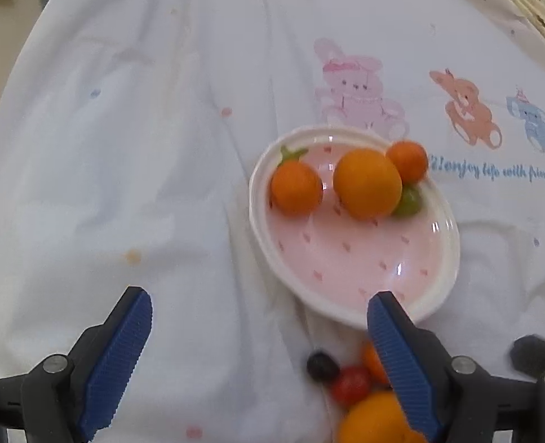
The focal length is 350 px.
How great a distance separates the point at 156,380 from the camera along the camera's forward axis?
19.4 cm

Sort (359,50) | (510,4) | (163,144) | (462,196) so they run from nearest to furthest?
(163,144) < (462,196) < (359,50) < (510,4)

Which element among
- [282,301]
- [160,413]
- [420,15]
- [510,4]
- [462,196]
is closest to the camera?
[160,413]

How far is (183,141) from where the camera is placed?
28.0 cm

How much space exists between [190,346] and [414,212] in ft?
0.744

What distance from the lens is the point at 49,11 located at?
260mm

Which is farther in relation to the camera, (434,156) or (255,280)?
(434,156)

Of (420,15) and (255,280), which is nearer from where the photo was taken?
(255,280)

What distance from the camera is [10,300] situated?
19.2 centimetres

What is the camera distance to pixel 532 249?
32.0 centimetres

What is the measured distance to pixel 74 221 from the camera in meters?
0.224

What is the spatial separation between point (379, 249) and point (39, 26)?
404 millimetres

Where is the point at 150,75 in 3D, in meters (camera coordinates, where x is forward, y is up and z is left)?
(0.316, 0.148, 0.123)

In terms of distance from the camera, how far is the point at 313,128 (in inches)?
12.50

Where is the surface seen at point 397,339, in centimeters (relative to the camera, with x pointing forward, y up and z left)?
(9.0, -3.3, -3.5)

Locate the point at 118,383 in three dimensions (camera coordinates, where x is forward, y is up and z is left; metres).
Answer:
(0.081, -0.045, 0.042)

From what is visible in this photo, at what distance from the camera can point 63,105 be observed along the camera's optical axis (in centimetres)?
27.0

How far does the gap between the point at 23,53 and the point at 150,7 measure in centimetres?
16.5

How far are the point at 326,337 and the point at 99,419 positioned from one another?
0.201m

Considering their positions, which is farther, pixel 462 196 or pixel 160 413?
pixel 462 196

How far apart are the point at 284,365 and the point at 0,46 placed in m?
0.831

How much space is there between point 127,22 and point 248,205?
0.264m

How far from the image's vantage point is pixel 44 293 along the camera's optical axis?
7.80 inches
